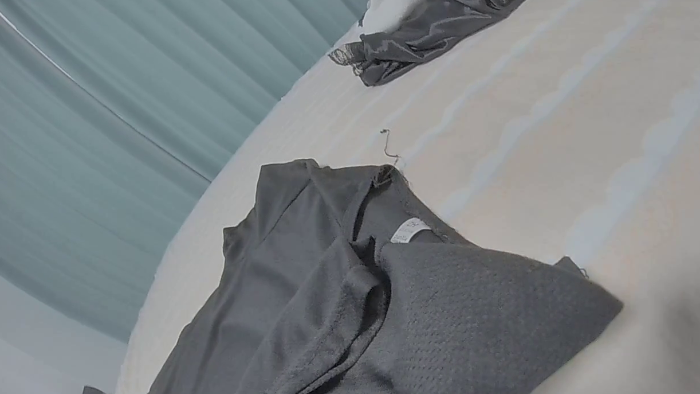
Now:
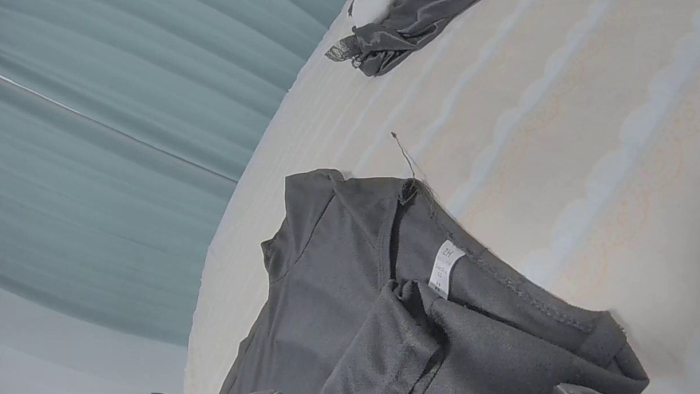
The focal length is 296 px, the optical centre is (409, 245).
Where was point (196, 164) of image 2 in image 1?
[175, 156]
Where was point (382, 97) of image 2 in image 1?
[379, 104]
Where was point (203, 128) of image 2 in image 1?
[190, 120]
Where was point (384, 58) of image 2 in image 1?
[387, 68]
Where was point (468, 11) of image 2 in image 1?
[481, 33]
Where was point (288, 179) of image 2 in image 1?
[264, 168]
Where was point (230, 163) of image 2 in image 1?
[210, 162]
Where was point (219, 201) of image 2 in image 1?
[190, 197]
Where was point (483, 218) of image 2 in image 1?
[482, 221]
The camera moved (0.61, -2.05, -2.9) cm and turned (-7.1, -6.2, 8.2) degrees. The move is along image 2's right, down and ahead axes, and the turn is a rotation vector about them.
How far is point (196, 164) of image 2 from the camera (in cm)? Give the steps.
Match in image 1: (175, 156)
Lens distortion: too large to triangulate
Depth: about 141.1 cm
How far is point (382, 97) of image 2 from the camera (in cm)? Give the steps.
Match in image 1: (379, 104)
Lens distortion: too large to triangulate
Depth: about 33.9 cm
